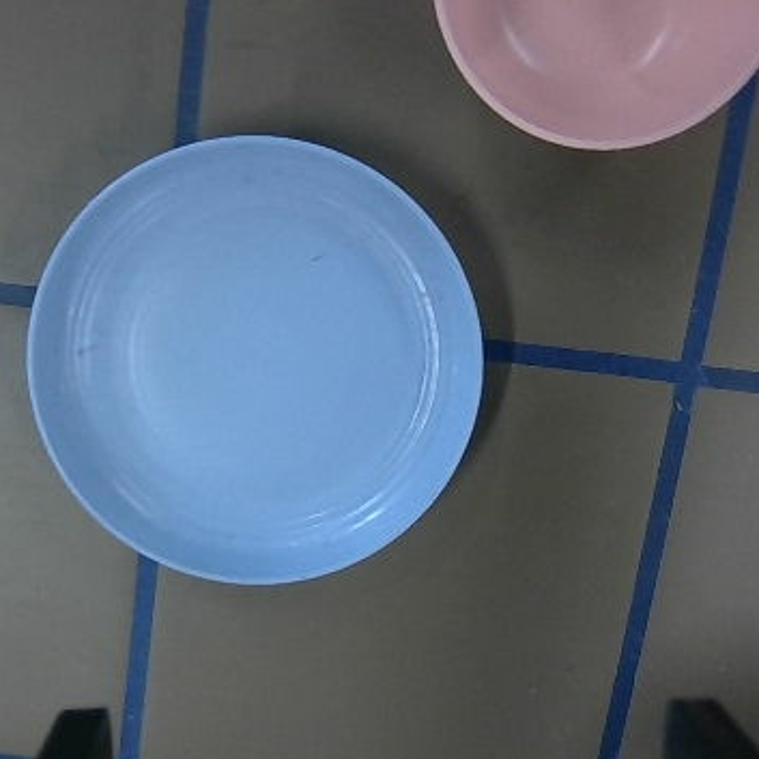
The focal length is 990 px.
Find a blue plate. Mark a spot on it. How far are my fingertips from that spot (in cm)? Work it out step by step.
Where the fingertips would meet: pixel (385, 743), depth ≈ 16.0 cm
Blue plate: pixel (254, 338), depth ≈ 45.8 cm
Forward = object depth - fingertip depth = 45.8 - 16.0 = 29.8 cm
Right of the fingertips ≈ -4.0 cm
Down from the fingertips ≈ -7.4 cm
Distance = sqrt(forward^2 + right^2 + down^2) = sqrt(29.8^2 + (-4.0)^2 + (-7.4)^2) = 31.0 cm
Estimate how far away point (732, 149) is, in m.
0.44
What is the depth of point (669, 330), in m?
0.46
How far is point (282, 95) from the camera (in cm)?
44.1
